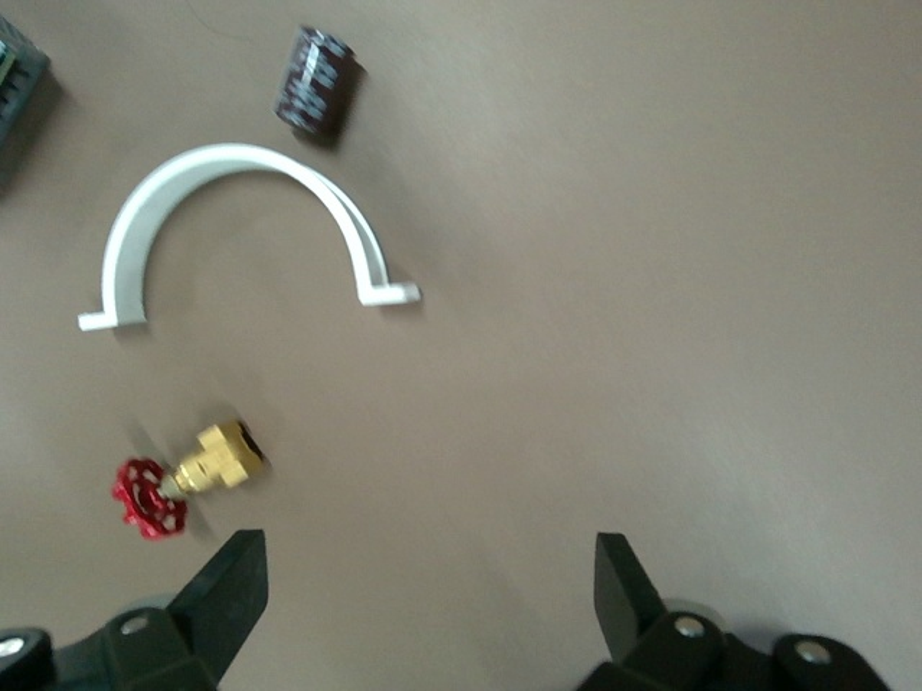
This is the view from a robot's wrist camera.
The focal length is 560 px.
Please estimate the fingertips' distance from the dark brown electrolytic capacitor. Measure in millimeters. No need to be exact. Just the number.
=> 242
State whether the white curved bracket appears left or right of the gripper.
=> left
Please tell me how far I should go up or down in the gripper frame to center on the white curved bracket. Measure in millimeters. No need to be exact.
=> up: 148
